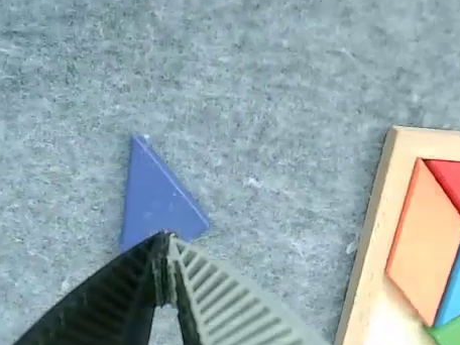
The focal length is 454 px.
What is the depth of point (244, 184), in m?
0.177
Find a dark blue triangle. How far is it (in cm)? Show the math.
Position in the image: (155, 197)
Opposite edges: (126, 192), (194, 198)
Size in the image = √((194 - 126)² + (198 - 192)²) = 68 px
Actual size ≈ 2.7 cm
Depth = focal length · actual size / size in the image = 454 · 2.7 / 68 = 18.0 cm
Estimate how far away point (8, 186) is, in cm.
17.7
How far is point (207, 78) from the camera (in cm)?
16.3
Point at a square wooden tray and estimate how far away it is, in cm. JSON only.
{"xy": [364, 260], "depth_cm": 17.9}
